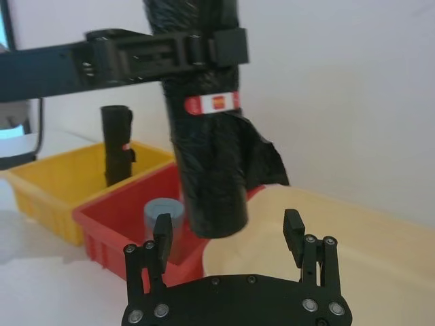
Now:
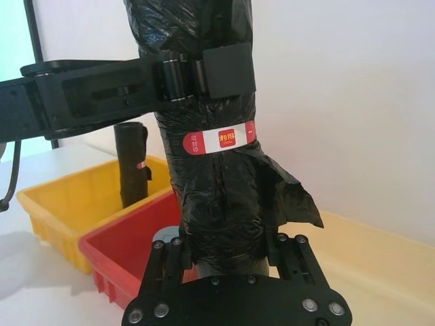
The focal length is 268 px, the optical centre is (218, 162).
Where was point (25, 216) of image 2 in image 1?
[9, 195]
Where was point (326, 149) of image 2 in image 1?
[298, 134]
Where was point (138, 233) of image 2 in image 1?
[126, 208]
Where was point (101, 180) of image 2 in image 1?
[85, 161]
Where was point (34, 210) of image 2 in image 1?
[22, 185]
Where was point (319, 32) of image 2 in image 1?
[294, 27]
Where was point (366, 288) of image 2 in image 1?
hidden
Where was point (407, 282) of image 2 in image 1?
[363, 247]
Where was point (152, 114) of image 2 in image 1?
[134, 100]
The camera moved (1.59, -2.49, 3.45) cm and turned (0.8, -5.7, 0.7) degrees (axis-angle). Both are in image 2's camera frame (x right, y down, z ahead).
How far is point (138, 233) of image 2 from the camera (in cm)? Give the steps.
Same point in image 1: (126, 208)
Lens distortion: small
Corrected for the turn = (126, 208) rotated by (-0.8, 5.7, -0.7) degrees = (155, 211)
Shift in y = 211 - 233 = -22 px
Pixels from centre = 211 - 162 = 49 px
Depth = (focal length * move down - pixels from centre * move ahead) / shift = (268 * (-2.49) - 49 * 3.45) / (-22) = (-667.32 - 169.05) / (-22) = -836.37 / (-22) = 38.0 cm
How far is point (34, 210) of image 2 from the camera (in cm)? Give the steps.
Same point in image 1: (22, 185)
Lens distortion: small
Corrected for the turn = (22, 185) rotated by (-0.8, 5.7, -0.7) degrees = (60, 189)
Shift in x = 60 - 34 = 26 px
Pixels from centre = 60 - 218 = -158 px
Depth = (focal length * move right - pixels from centre * move ahead) / shift = (268 * 1.59 - (-158) * 3.45) / 26 = (426.12 - (-545.1)) / 26 = 971.22 / 26 = 37.4 cm
